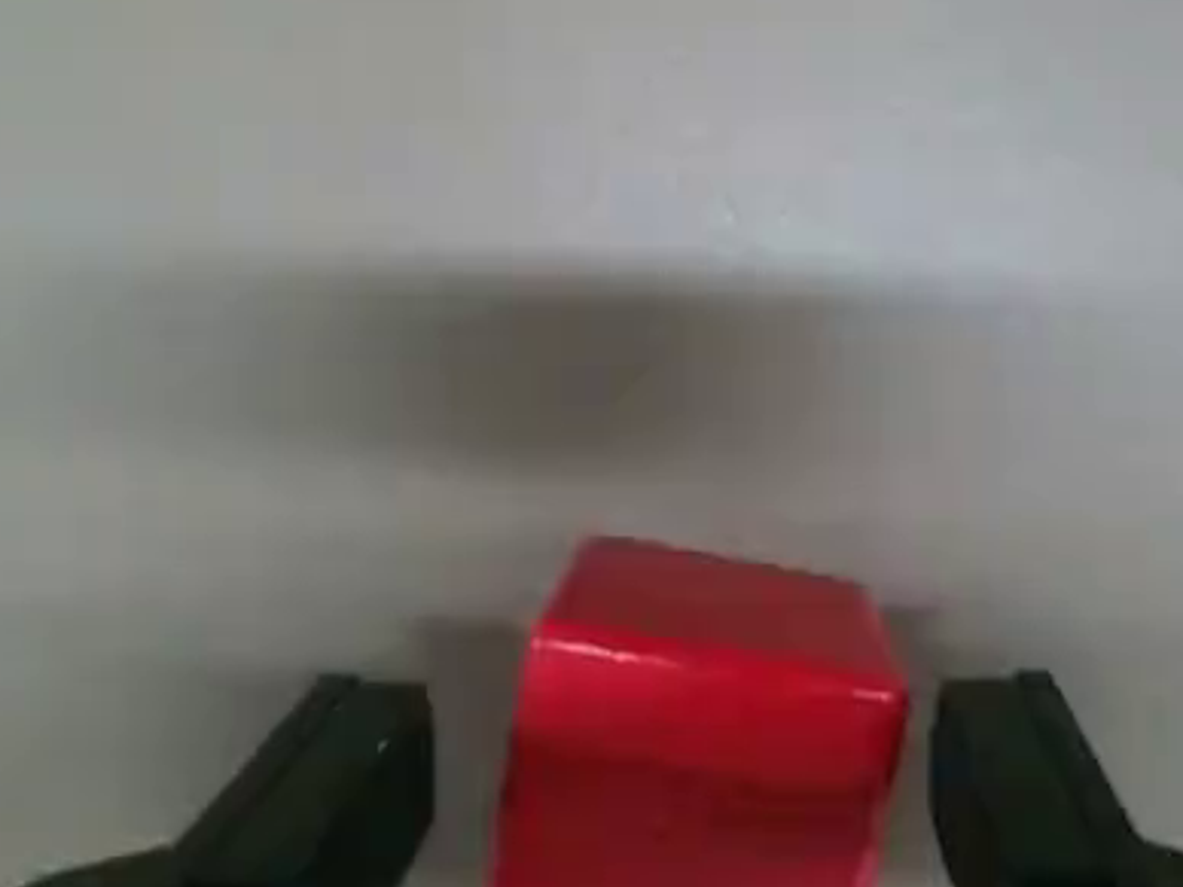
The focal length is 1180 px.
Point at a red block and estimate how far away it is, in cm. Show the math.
Location: (699, 794)
Edges: (508, 752), (883, 822)
Apparent size = sqrt((883 - 508)^2 + (822 - 752)^2) = 381 px
Physical size ≈ 4.8 cm
Depth = focal length * physical size / apparent size = 1180 * 4.8 / 381 = 14.9 cm
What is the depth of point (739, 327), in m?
0.19
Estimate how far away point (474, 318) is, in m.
0.19
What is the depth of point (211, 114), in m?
0.19
